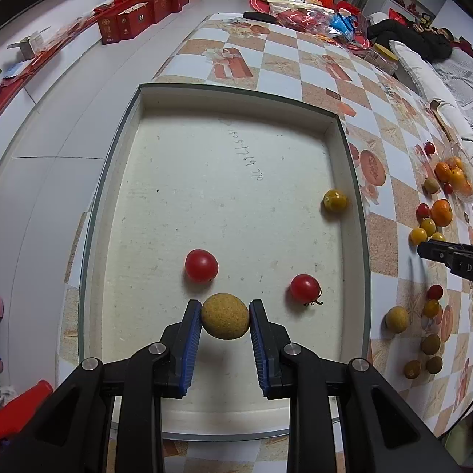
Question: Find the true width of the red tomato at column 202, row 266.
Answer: 2.3 centimetres.

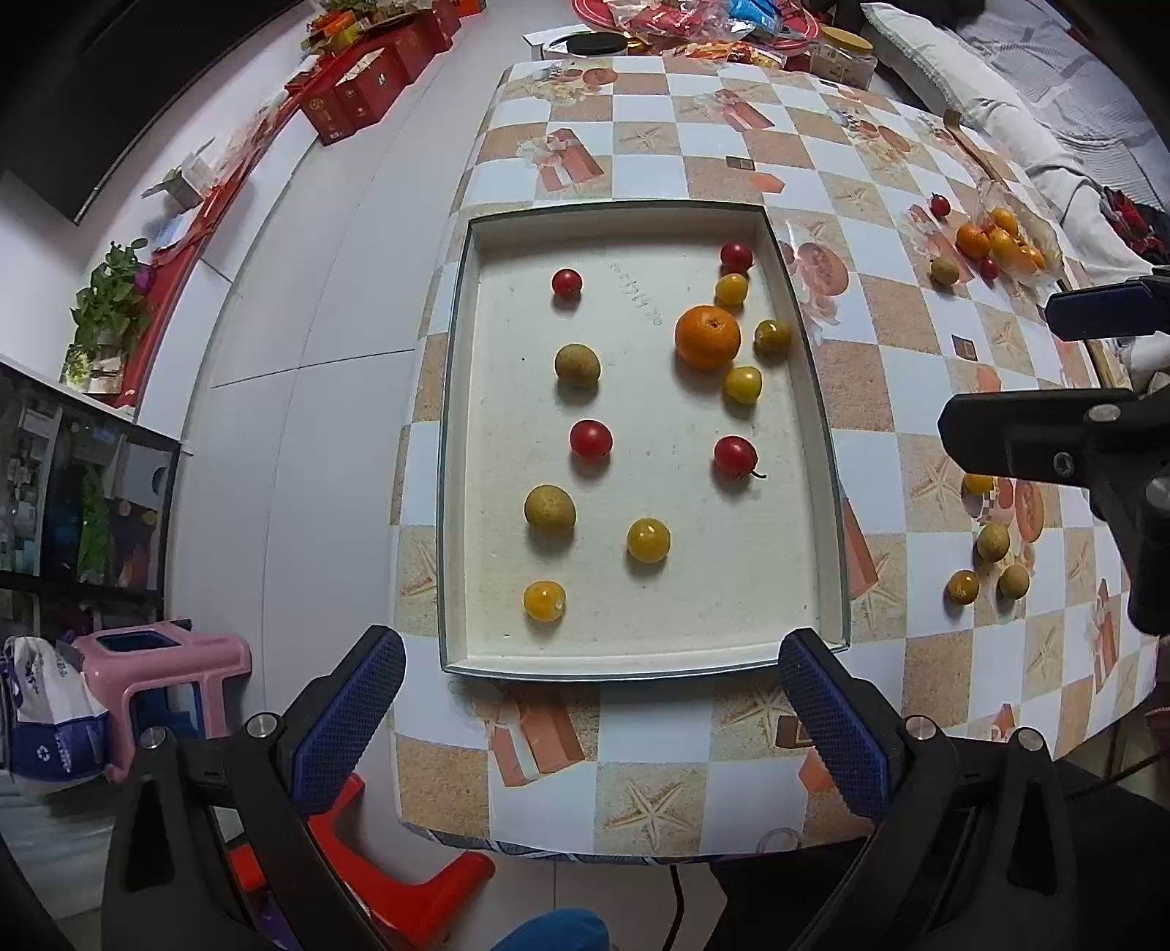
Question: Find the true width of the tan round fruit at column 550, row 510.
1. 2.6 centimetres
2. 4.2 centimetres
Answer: 1. 2.6 centimetres

